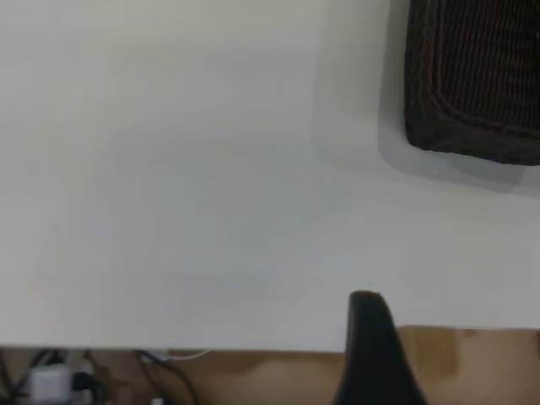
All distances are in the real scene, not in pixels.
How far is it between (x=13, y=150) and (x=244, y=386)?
0.881 metres

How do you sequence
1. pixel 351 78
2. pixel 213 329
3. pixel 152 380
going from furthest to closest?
pixel 152 380 > pixel 351 78 > pixel 213 329

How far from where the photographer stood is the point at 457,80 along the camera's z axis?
1.709 ft

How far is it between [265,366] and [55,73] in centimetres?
89.7

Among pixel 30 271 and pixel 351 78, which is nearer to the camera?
pixel 30 271

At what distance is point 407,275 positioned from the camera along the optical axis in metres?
0.483

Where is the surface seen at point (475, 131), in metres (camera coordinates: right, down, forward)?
(0.160, -0.062, 0.417)

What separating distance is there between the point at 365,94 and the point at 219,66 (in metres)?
0.152

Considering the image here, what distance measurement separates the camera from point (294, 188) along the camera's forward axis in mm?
497

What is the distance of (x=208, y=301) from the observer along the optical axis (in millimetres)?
459

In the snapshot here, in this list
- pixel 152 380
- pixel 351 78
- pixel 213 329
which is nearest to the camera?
pixel 213 329

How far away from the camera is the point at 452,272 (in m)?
0.488

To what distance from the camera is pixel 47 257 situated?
1.500 feet

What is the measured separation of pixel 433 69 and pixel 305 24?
0.565 ft

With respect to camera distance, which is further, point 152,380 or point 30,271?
point 152,380

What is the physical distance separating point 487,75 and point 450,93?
4.4 centimetres

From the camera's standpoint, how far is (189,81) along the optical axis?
518 mm

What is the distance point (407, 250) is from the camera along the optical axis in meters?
0.490

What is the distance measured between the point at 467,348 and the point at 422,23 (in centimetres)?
105.5

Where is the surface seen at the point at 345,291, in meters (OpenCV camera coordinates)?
(0.064, 0.076, 0.473)

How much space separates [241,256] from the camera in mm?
473

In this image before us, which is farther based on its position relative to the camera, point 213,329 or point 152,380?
point 152,380

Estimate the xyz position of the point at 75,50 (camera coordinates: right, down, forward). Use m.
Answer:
(-0.198, -0.157, 0.515)
